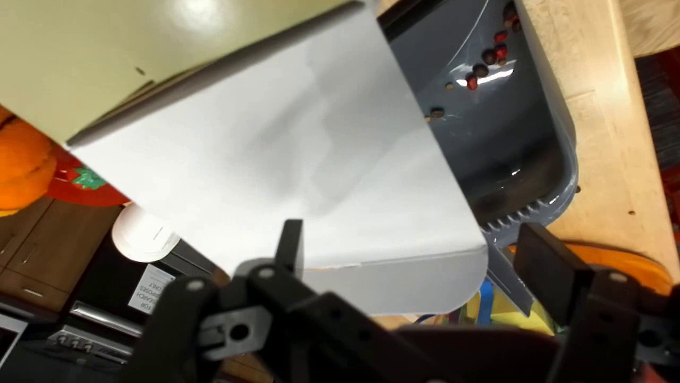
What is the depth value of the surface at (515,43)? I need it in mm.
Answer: Roughly 258mm from the viewpoint.
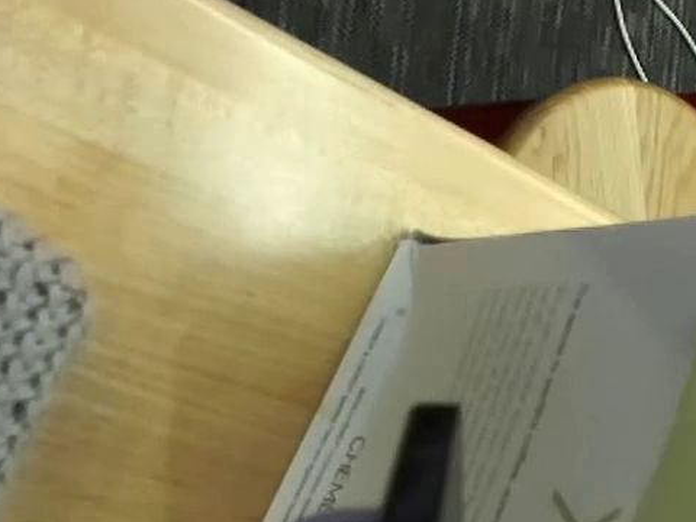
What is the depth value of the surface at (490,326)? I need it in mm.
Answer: Roughly 273mm from the viewpoint.
